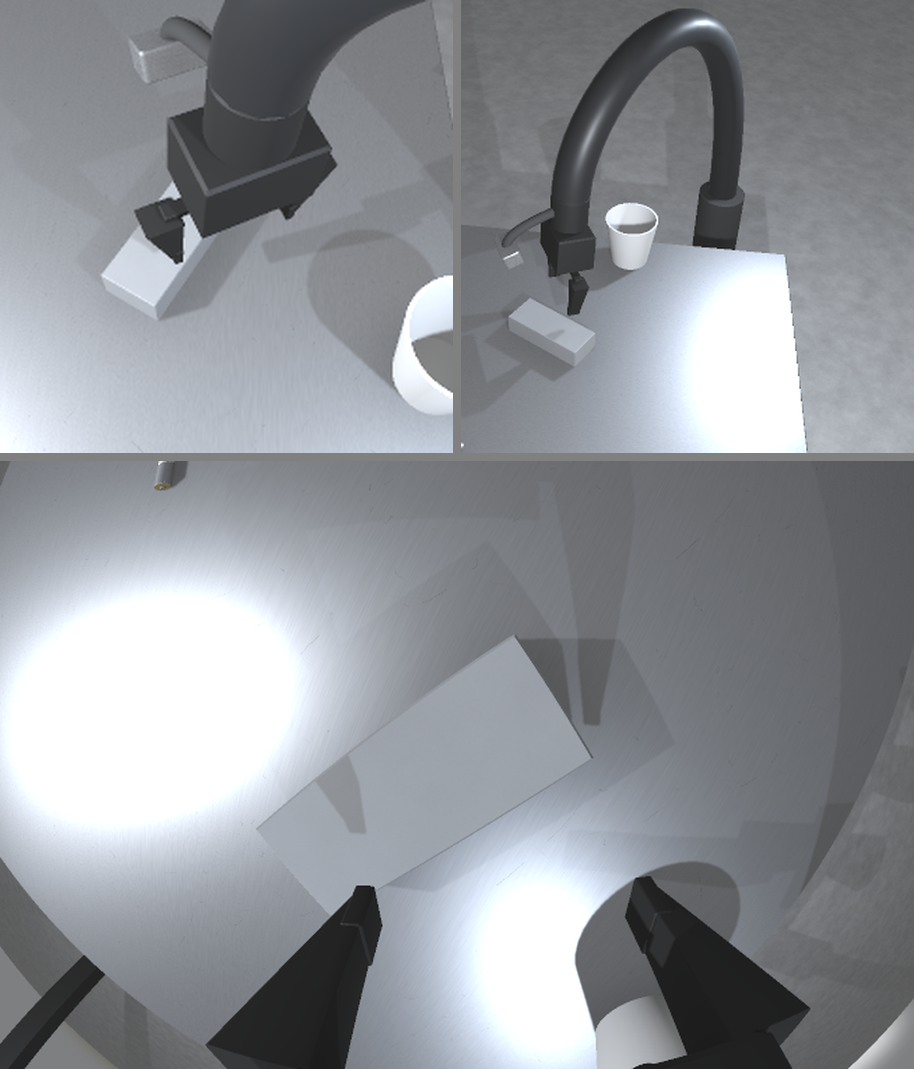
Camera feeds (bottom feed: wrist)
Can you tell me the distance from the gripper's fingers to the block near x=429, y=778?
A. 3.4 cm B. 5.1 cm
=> B
